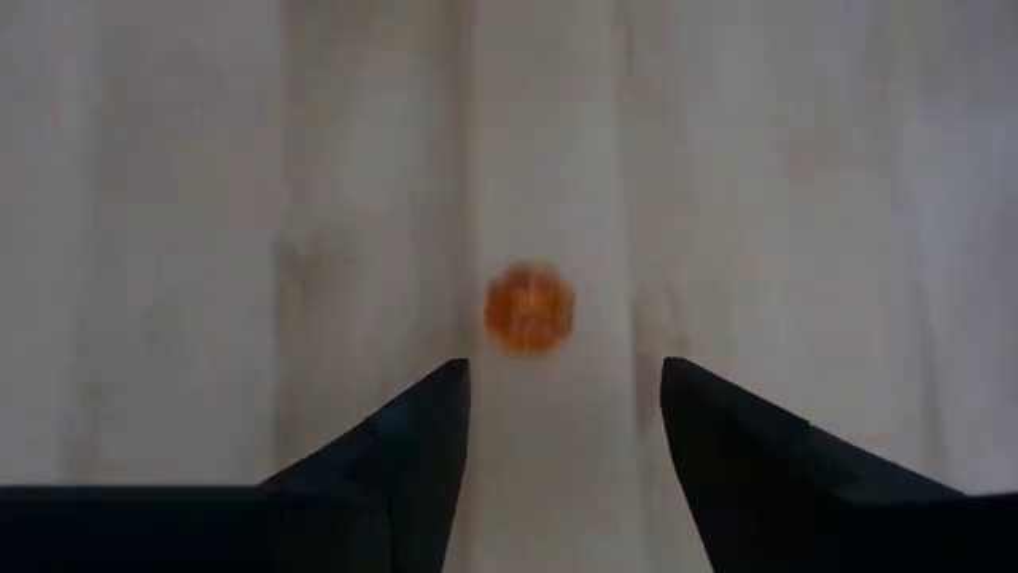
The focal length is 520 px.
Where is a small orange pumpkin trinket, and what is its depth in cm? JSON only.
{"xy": [528, 304], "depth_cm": 13.5}
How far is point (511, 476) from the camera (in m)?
0.13
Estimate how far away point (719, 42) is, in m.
0.16
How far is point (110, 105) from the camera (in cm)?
12.9
